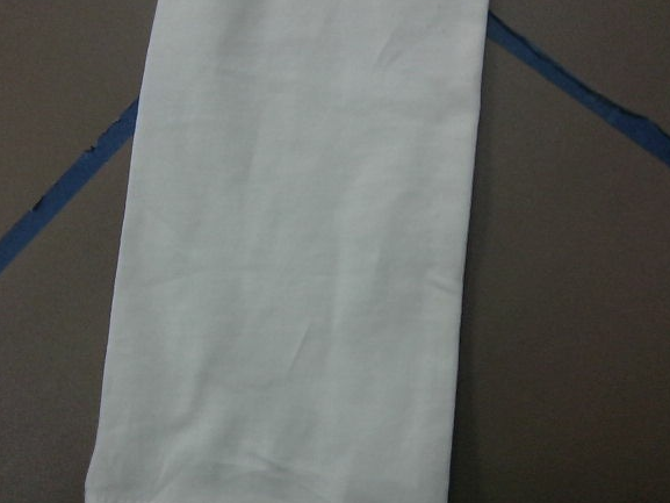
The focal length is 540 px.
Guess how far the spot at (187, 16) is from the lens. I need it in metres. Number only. 0.209
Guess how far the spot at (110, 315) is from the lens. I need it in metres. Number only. 0.192
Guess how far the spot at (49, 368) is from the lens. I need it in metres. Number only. 0.194
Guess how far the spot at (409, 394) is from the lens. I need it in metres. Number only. 0.172
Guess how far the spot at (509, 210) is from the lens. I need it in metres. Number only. 0.184
